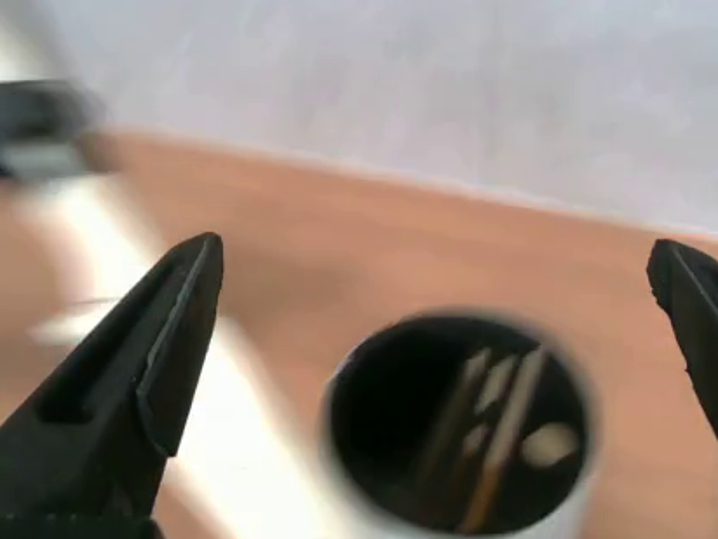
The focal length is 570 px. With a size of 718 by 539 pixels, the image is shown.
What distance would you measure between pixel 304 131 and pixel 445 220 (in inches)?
10.37

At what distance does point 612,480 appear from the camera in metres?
0.472

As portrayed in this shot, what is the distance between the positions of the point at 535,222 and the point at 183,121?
2.062ft

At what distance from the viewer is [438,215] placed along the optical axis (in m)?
0.785

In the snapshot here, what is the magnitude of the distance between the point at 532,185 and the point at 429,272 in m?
0.176

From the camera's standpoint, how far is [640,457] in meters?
0.486

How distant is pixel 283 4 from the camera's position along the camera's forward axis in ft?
2.462

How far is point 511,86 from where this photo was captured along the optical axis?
0.657m

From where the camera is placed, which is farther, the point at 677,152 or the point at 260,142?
the point at 260,142

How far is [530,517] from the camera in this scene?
26.9 cm

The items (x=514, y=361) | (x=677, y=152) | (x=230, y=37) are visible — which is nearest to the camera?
(x=514, y=361)

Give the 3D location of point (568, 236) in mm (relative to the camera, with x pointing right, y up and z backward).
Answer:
(267, 42, -704)

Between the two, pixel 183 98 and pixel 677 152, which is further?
pixel 183 98

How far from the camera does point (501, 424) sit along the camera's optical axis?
1.019ft

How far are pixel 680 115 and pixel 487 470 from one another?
48.2 cm

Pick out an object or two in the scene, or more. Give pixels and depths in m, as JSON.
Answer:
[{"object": "holder", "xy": [457, 429], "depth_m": 0.313}]

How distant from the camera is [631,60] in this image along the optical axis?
573mm

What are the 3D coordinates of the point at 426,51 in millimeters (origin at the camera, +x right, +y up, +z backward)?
(83, 266, -686)
